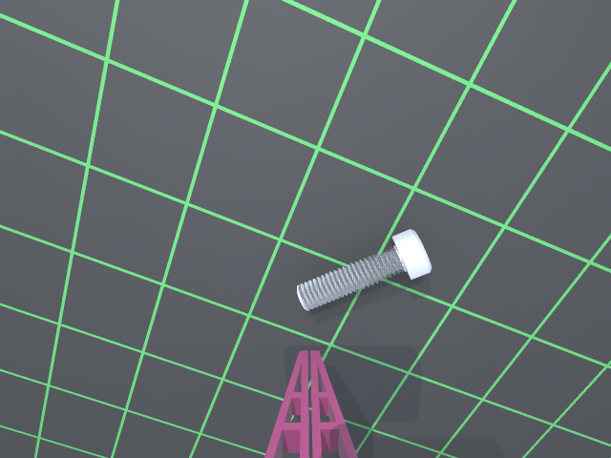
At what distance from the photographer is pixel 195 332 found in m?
0.169

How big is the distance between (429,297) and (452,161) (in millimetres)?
60

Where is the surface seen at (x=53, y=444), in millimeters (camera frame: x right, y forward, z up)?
(-143, 200, -122)

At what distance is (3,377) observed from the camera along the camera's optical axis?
184 mm

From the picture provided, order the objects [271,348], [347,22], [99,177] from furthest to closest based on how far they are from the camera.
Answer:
[271,348] → [99,177] → [347,22]

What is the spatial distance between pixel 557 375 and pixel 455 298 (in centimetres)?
6.9

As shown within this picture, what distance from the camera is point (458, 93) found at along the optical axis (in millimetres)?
128

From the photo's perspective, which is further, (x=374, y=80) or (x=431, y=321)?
(x=431, y=321)

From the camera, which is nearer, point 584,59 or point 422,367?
point 584,59

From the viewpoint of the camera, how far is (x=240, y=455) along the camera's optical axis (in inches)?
7.78

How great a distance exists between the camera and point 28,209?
5.89 inches

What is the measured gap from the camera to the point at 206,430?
0.629 feet

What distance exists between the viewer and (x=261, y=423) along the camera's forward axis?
0.188 m

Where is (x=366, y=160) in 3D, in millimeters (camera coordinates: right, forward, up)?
(24, 137, 27)

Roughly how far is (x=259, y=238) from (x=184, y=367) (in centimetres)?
8.2

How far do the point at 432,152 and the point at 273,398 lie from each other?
142 millimetres

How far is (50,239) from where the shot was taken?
0.154 meters
